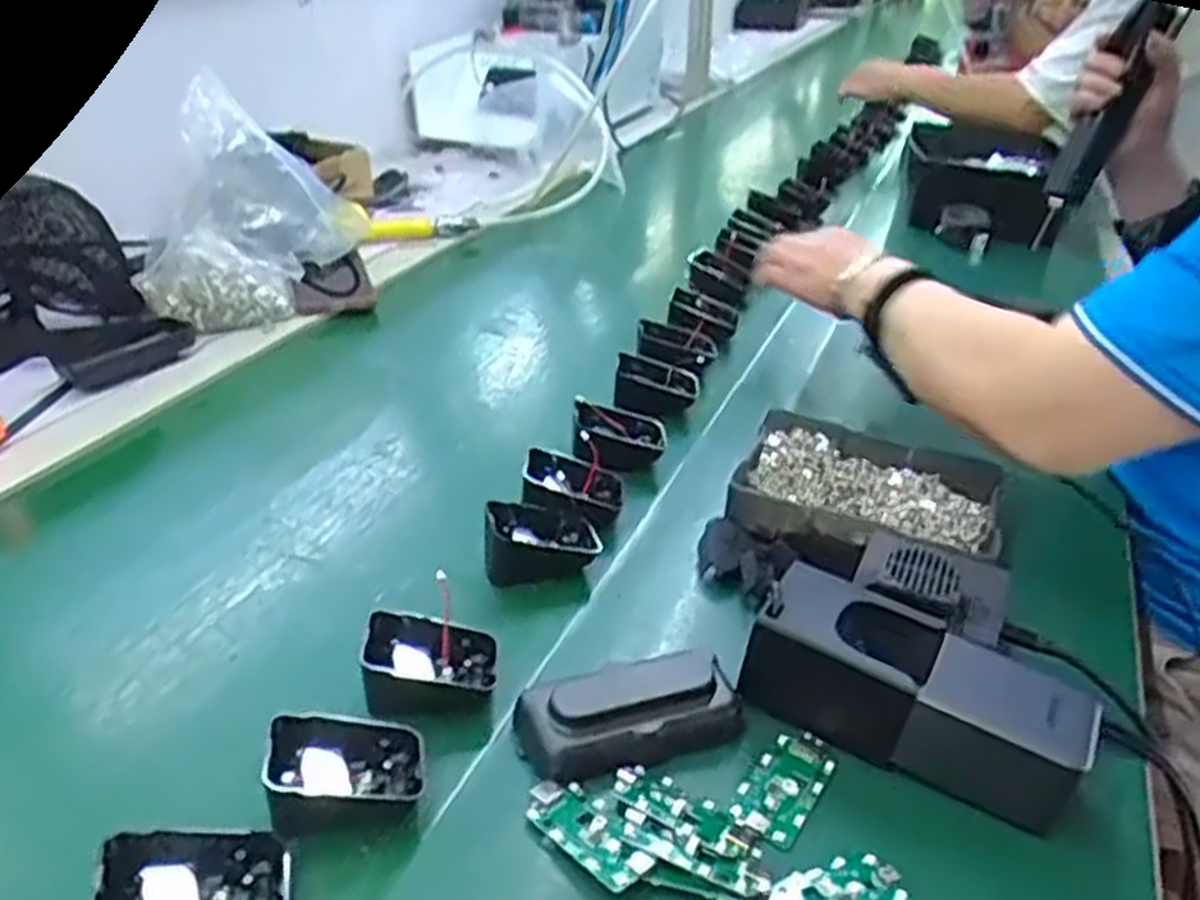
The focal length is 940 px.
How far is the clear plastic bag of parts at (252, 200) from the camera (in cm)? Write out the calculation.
Edges: (184, 93), (353, 250)
Actual size ≈ 21.0 cm
Size in the image = √((353 - 184)² + (250 - 93)²) = 231 px
Depth = focal length × actual size / size in the image = 940 × 21.0 / 231 = 85.5 cm
